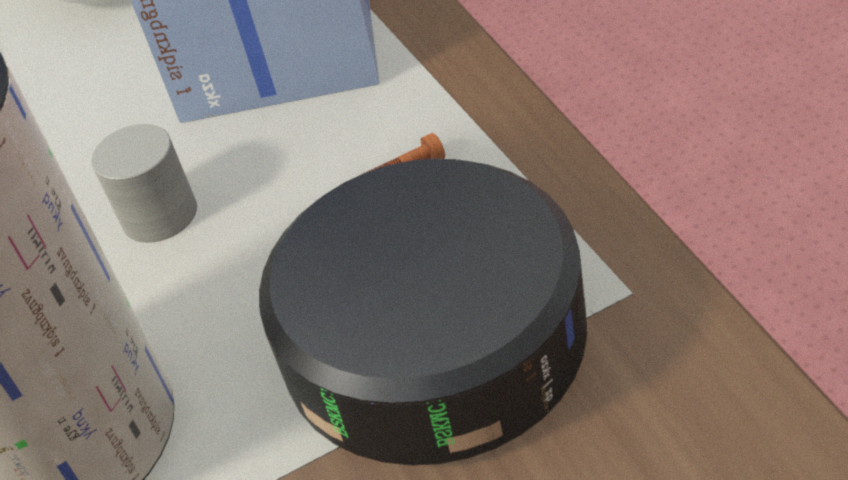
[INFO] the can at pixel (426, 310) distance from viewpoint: 0.301 m
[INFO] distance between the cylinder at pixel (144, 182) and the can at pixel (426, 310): 0.115 m
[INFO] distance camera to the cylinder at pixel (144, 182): 0.369 m
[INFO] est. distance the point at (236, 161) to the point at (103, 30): 0.109 m
